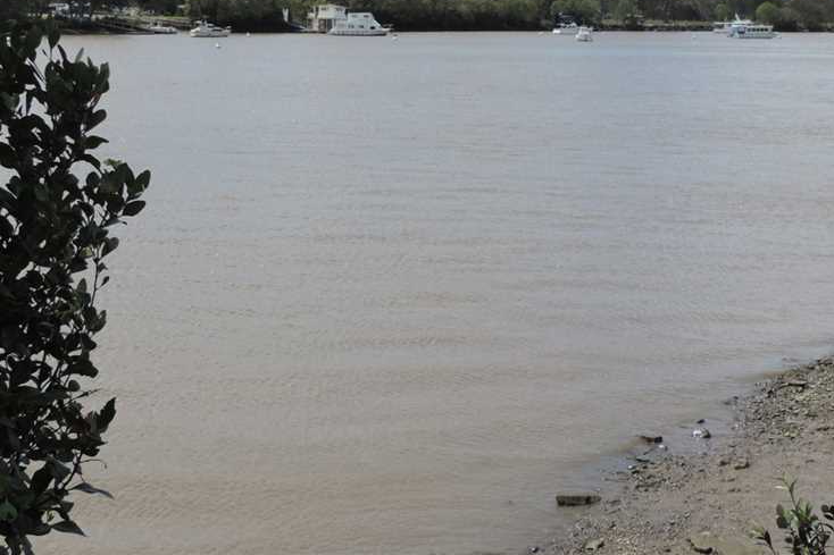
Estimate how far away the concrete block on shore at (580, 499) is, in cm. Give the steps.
Endpoints: (555, 500), (600, 500)
Actual span ≈ 33.1 cm
Apparent span = 600 - 555 = 45 px
Focal length ≈ 1140 px
Distance from the camera = focal length × actual span / apparent span = 1140 × 33.1 / 45 = 838.5 cm
